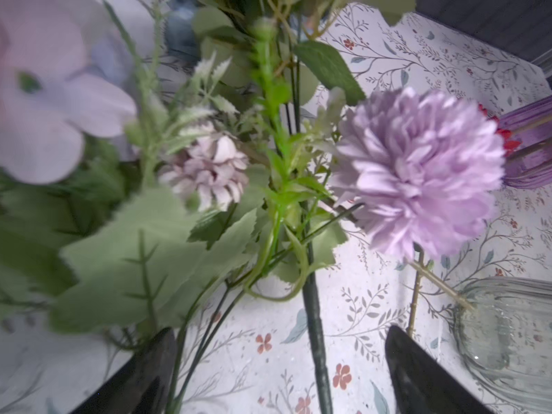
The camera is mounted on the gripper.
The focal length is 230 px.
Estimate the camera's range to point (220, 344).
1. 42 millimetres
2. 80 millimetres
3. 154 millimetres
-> 3. 154 millimetres
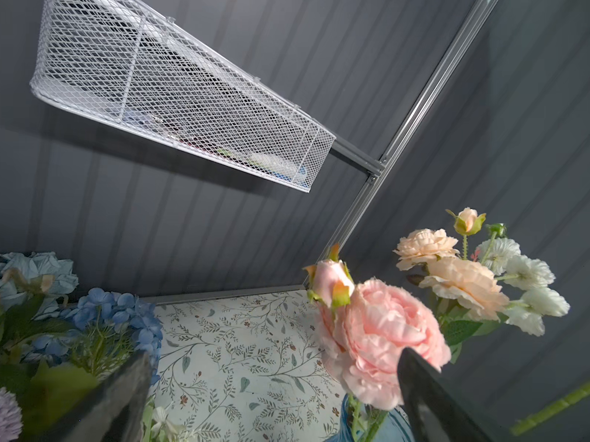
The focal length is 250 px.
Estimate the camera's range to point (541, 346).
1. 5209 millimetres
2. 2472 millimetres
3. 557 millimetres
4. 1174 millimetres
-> 3. 557 millimetres
